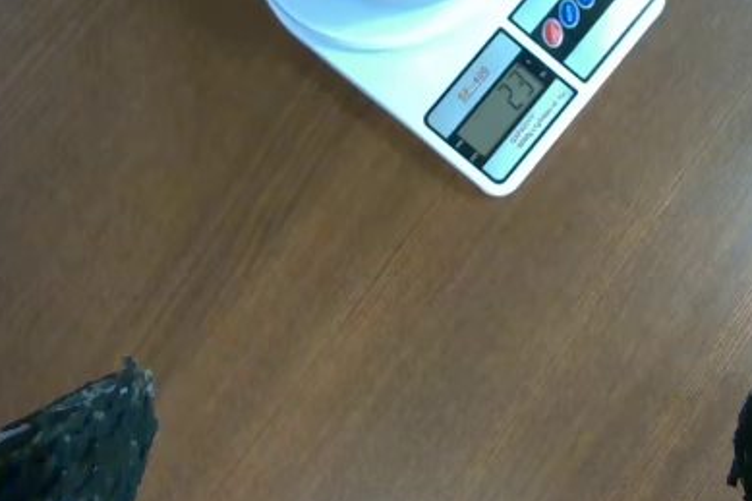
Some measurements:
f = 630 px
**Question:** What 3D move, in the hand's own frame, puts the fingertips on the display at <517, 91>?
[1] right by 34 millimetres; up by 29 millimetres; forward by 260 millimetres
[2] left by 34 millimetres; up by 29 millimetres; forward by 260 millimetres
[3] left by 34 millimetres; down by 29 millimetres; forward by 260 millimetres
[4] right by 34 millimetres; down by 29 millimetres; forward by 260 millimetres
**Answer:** [4] right by 34 millimetres; down by 29 millimetres; forward by 260 millimetres

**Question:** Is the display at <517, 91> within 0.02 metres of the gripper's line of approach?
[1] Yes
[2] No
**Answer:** [2] No

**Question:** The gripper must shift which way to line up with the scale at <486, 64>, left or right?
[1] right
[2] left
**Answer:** [1] right

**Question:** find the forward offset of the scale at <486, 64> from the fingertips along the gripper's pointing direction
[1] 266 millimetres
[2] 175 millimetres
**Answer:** [1] 266 millimetres

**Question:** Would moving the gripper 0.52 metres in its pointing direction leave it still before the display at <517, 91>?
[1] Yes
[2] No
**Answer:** [2] No

